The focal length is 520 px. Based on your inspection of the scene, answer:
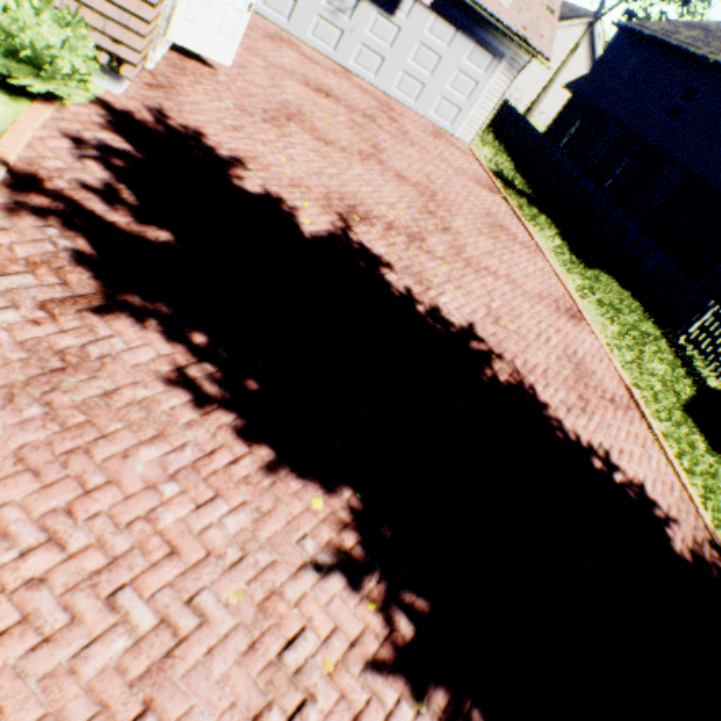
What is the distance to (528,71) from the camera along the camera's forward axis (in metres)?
48.6

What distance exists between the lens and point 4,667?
3.10 m

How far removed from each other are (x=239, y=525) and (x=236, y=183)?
4.76 meters

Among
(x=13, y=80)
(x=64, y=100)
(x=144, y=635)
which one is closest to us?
(x=144, y=635)

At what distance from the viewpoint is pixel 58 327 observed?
14.6ft

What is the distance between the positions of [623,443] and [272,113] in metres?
8.42

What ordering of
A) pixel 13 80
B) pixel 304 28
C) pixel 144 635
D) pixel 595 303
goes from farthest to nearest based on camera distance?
pixel 304 28, pixel 595 303, pixel 13 80, pixel 144 635

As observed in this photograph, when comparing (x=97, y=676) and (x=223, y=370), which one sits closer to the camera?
(x=97, y=676)

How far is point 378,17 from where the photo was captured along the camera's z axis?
14508 mm

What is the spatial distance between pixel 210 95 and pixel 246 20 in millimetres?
1598

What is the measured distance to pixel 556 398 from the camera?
26.2 feet

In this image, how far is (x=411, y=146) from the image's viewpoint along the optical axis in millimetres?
13261

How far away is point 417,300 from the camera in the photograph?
7.68 meters

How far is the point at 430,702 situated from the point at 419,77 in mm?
16328

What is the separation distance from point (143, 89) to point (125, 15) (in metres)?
1.28

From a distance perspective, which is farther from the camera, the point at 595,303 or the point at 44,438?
the point at 595,303

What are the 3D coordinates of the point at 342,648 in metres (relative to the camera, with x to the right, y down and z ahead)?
(-0.11, 2.10, 4.03)

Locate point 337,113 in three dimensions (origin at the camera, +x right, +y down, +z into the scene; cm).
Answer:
(-48, -570, 1178)

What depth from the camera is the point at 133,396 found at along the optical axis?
14.4 feet

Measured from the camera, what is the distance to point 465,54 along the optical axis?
50.2 feet

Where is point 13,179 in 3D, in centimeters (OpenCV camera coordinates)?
(-325, -174, 519)

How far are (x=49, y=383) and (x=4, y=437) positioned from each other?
1.67ft

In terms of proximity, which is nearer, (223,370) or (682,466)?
(223,370)
